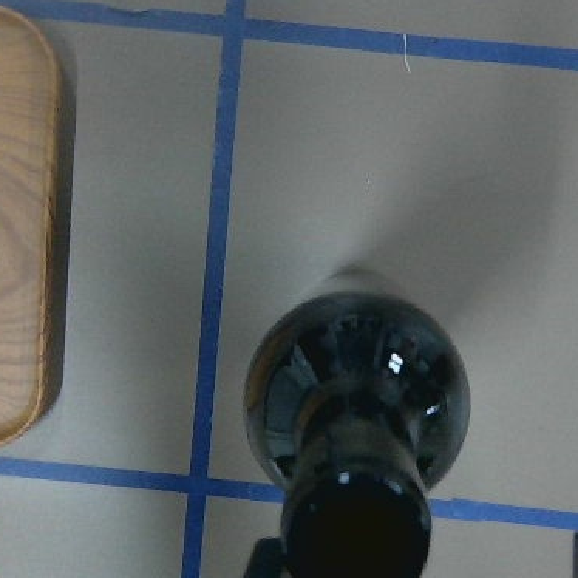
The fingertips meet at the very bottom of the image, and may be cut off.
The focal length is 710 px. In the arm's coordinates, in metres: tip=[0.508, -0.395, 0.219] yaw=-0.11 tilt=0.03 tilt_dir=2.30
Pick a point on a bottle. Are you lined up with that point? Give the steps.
Bottle: at (357, 399)
Going straight down, the gripper lands at: (422, 486)
Offset right in the picture ≈ -0.018 m
Offset up in the picture ≈ 0.031 m
Picture right, in the arm's axes = (cos(yaw), sin(yaw)) = (cos(-0.11), sin(-0.11)) = (0.994, -0.110)
Picture up, in the arm's axes = (-sin(yaw), cos(yaw)) = (0.110, 0.994)
Move = offset right * picture right + offset up * picture up = -0.018 * (0.994, -0.110) + 0.031 * (0.110, 0.994) = (-0.014, 0.033) m
Goal = tip + move = (0.508, -0.395) + (-0.014, 0.033) = (0.494, -0.362) m
Length of the move = sqrt((-0.014)^2 + 0.033^2) = 0.036 m
Lined up (within 0.02 m)? 0.036 >= 0.02, so no
